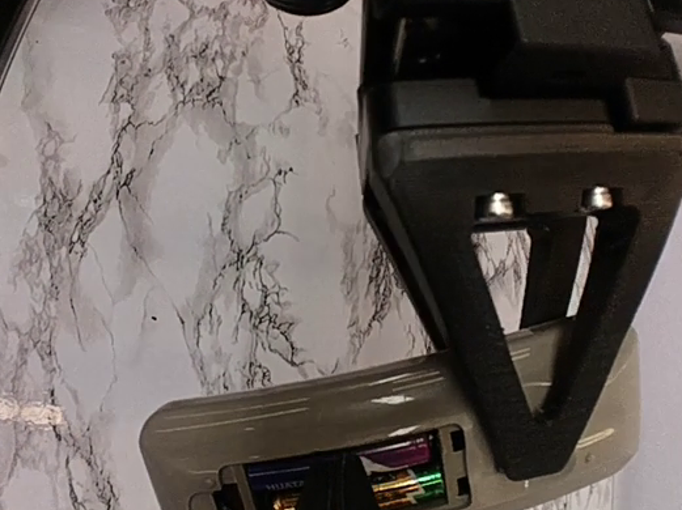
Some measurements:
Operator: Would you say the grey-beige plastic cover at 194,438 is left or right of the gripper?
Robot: left
